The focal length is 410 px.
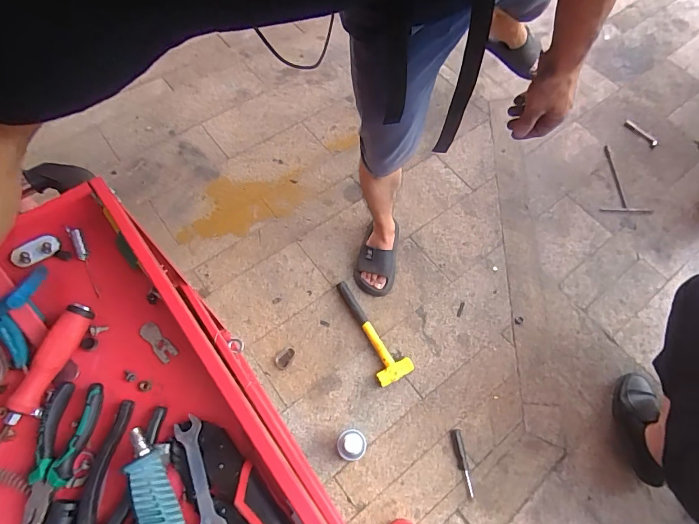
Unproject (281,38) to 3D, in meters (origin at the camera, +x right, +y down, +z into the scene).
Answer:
(-0.258, -0.843, 1.544)

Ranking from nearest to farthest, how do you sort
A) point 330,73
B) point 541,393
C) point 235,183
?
1. point 541,393
2. point 235,183
3. point 330,73

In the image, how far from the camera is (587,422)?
1.042 metres

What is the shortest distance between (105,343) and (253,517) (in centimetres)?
24.8

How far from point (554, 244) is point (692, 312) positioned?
428 mm

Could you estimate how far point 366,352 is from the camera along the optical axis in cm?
110.4

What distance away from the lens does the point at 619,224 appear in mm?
1270

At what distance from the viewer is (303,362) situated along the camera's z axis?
1.089 meters

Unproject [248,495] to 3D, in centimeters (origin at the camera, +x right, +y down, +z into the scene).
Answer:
(-9.4, 21.6, 37.9)

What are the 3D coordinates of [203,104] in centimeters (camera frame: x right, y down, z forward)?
(-51.9, -56.3, 145.7)

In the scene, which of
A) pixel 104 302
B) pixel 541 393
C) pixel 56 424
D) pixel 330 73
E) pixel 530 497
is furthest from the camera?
pixel 330 73

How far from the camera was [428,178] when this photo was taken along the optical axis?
4.417 ft

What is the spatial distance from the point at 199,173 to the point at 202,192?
0.081m

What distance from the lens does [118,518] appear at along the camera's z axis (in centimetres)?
37.5

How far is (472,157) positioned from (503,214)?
0.747 ft

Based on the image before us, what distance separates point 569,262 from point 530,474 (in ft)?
2.002

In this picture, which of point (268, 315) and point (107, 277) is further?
point (268, 315)

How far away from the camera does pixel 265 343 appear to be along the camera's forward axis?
1.105 meters

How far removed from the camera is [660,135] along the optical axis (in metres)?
1.406

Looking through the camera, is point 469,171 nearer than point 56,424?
No

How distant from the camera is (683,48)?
158.5 centimetres

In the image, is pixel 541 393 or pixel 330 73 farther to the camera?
pixel 330 73

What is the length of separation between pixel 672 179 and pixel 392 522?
1.330 m
